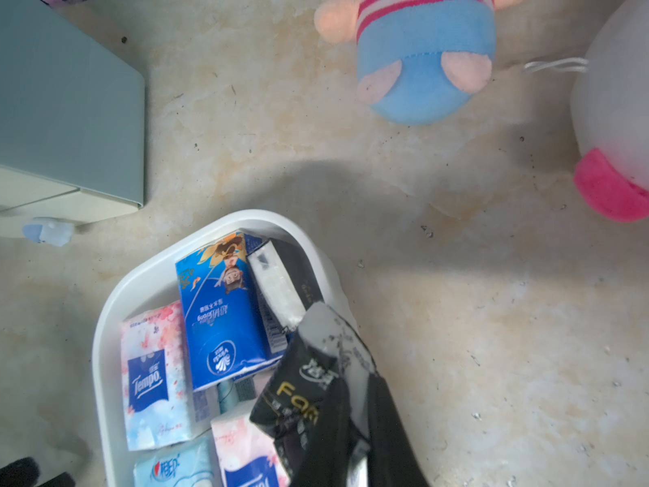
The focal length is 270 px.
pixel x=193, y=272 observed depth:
173 mm.
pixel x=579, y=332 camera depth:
153 mm.
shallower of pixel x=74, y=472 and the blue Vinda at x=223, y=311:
The blue Vinda at x=223, y=311.
